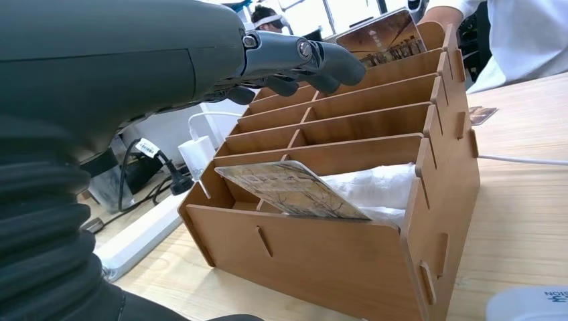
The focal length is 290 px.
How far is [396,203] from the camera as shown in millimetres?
159

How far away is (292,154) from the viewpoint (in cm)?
21.7

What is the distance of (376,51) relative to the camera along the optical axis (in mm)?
213

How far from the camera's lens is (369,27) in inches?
7.84

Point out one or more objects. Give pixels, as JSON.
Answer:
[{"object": "patterned key card", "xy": [291, 190]}]

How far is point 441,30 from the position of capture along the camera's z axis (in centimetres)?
20.3

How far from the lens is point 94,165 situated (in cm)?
60.1
